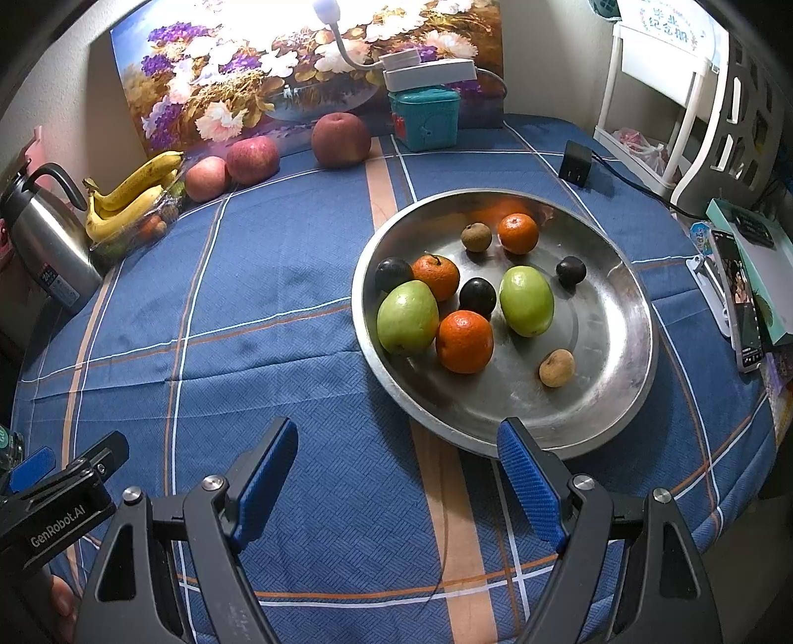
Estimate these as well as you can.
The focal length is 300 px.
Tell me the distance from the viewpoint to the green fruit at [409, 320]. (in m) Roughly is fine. 0.18 m.
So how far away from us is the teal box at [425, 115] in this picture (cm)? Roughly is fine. 30 cm.
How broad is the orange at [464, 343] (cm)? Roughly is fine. 4 cm.
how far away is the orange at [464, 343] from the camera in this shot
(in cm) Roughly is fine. 18 cm.
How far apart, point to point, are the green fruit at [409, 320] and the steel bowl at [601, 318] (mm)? 167 mm.
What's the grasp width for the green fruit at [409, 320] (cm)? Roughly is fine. 4 cm.
